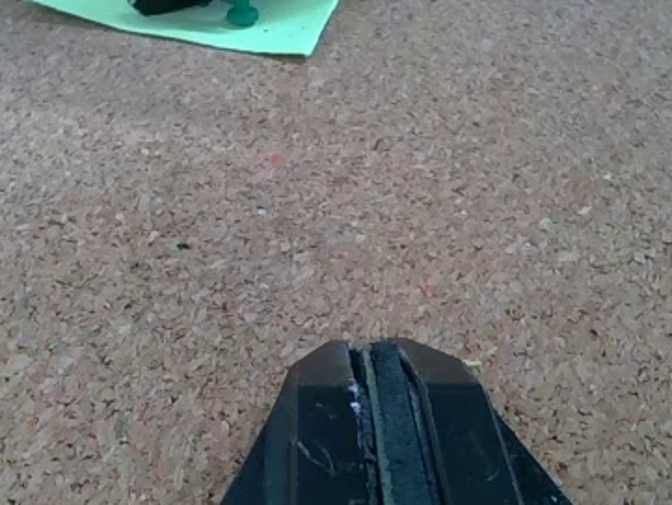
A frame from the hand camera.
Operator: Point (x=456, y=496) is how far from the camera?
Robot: approximately 6.5 centimeters
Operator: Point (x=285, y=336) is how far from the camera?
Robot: approximately 11.6 centimeters
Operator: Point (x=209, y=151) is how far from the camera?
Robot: approximately 14.9 centimeters
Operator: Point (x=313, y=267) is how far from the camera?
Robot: approximately 12.7 centimeters
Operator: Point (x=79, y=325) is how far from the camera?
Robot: approximately 11.6 centimeters
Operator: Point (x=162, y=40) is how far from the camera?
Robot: approximately 18.1 centimeters
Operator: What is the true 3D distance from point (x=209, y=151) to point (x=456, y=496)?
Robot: approximately 10.1 centimeters
